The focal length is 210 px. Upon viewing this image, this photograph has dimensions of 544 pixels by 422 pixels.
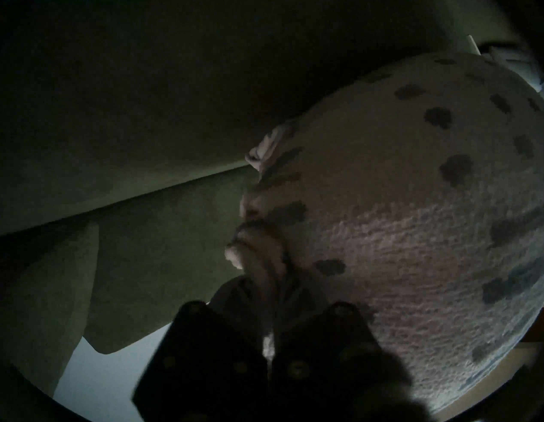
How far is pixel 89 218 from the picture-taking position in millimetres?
362

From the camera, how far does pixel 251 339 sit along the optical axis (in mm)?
69

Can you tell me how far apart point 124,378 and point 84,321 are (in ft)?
2.544

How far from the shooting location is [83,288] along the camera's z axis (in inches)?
12.27

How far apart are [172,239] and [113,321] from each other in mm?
290

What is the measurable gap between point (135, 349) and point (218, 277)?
63.3 cm

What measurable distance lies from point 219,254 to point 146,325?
1.011 feet

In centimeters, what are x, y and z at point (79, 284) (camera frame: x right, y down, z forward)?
(-32.4, 12.5, 29.3)

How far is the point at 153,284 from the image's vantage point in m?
0.538

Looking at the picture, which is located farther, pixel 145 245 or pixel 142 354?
pixel 142 354

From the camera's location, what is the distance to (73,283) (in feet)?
0.887

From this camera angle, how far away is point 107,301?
0.470 m

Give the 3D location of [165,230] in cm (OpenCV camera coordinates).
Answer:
(-27.8, 5.1, 53.0)

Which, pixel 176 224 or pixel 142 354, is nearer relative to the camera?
pixel 176 224

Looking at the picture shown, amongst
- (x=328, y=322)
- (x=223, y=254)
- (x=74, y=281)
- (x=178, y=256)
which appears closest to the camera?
(x=328, y=322)

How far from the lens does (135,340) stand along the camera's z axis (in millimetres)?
572

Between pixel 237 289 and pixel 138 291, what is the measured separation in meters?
0.569

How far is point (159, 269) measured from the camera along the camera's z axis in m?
0.539

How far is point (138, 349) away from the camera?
32.78 inches

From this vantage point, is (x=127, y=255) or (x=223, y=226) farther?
(x=223, y=226)

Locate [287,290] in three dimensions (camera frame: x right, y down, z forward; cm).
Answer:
(0.7, 3.7, 9.7)

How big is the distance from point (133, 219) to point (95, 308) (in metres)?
0.260

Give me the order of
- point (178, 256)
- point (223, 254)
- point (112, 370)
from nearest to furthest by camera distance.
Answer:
1. point (178, 256)
2. point (223, 254)
3. point (112, 370)
